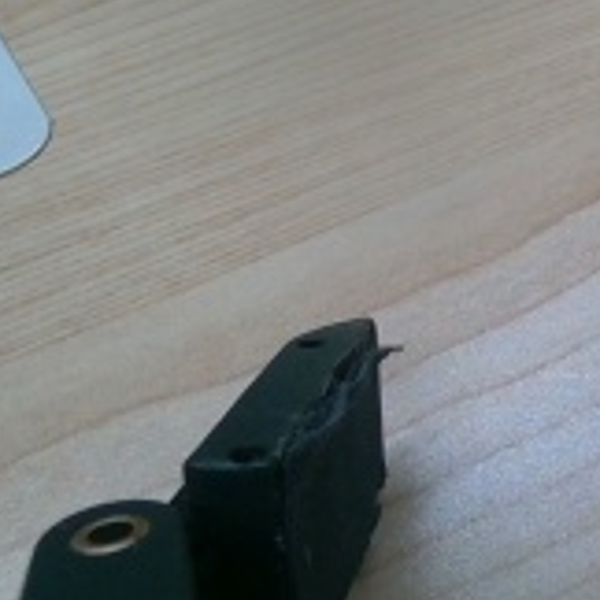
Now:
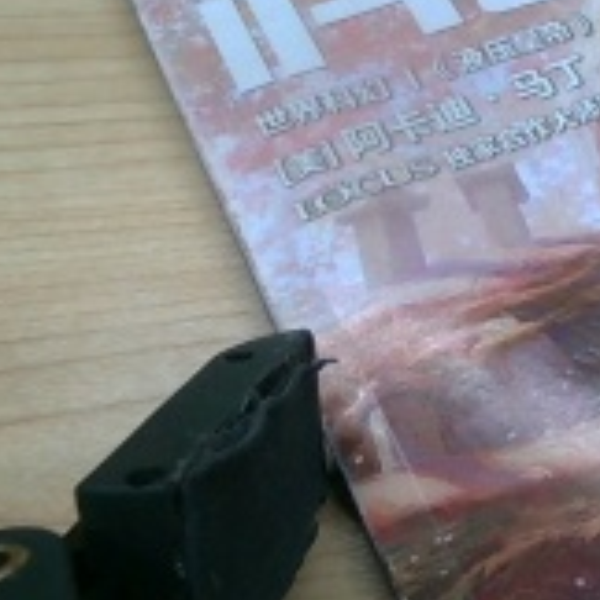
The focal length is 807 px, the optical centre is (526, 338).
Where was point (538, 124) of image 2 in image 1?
out of view
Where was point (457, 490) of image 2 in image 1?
moved
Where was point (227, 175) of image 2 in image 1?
out of view
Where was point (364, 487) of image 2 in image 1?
moved
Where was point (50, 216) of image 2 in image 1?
out of view
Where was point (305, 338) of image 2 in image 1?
on the gripper
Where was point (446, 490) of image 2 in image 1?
moved
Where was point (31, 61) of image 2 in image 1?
out of view
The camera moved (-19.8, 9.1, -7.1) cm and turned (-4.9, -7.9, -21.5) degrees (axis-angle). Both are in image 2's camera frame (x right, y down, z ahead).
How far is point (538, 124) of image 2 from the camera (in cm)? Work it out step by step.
Match in image 1: out of view, so can't triangulate
Depth ≈ 11.9 cm
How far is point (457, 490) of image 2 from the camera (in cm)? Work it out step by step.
Match in image 1: it moved, so can't triangulate
Depth ≈ 9.3 cm
